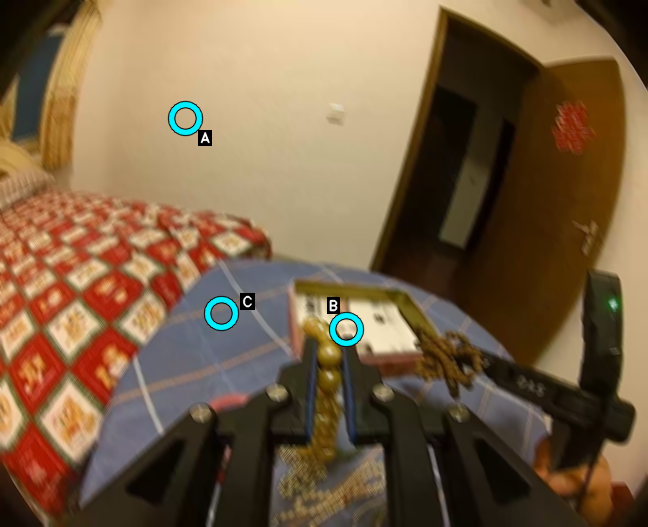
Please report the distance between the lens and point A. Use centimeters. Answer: 118 centimetres
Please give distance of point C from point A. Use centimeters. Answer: 160 centimetres
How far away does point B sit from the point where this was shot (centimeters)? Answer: 36 centimetres
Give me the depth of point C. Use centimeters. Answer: 32 centimetres
